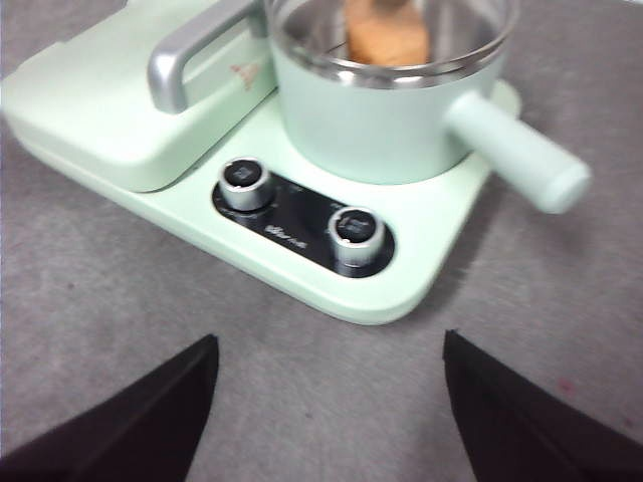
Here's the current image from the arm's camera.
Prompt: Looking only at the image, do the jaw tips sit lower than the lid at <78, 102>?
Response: Yes

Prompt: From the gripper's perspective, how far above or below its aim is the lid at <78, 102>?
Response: Up 0.046 meters

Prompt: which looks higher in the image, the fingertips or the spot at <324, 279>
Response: The spot at <324, 279>

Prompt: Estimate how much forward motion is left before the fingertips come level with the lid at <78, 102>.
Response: 0.233 meters

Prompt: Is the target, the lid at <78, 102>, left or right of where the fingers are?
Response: Left

